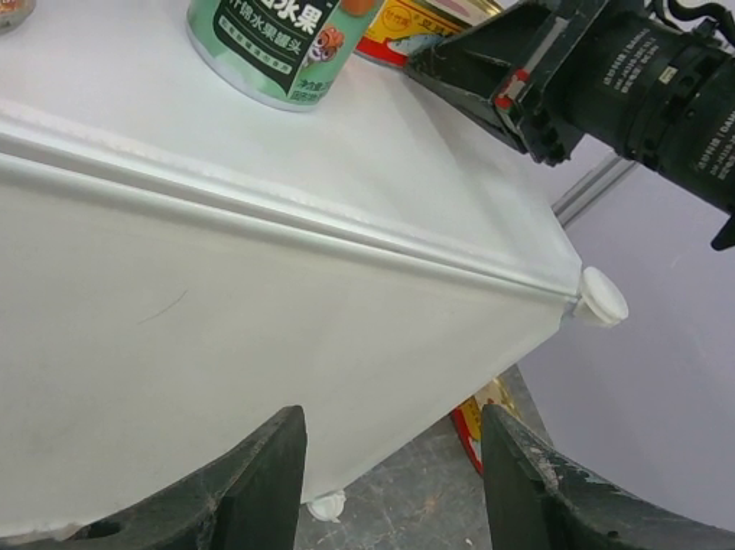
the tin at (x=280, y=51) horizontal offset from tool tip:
4 cm to the left
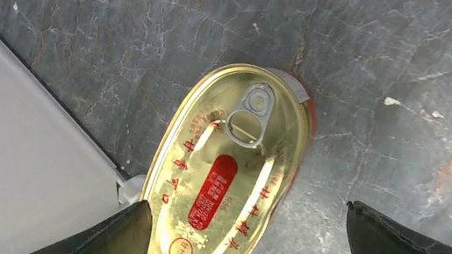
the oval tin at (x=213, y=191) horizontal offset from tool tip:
2 cm to the left
